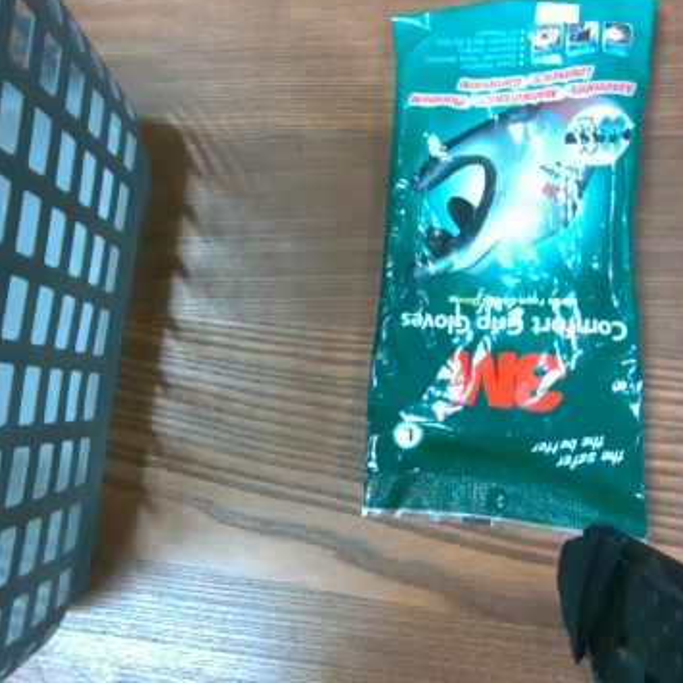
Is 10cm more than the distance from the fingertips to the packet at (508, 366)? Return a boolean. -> false
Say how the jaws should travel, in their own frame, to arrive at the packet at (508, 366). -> right by 12.4cm, down by 8.7cm and forward by 22.1cm
